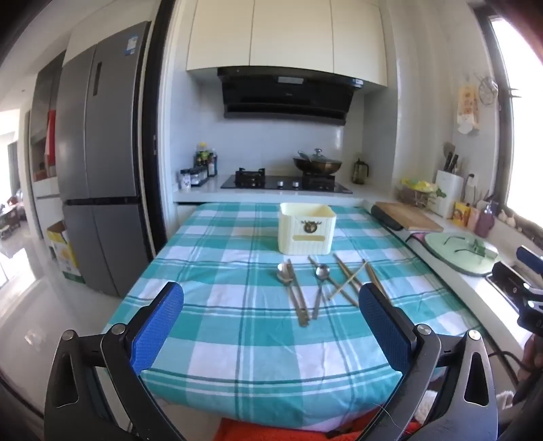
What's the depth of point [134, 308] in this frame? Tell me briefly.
Looks like 36.3 cm.
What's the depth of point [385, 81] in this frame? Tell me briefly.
Looks like 95.4 cm.
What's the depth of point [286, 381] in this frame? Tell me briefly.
Looks like 25.1 cm.
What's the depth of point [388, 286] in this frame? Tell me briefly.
Looks like 47.0 cm.
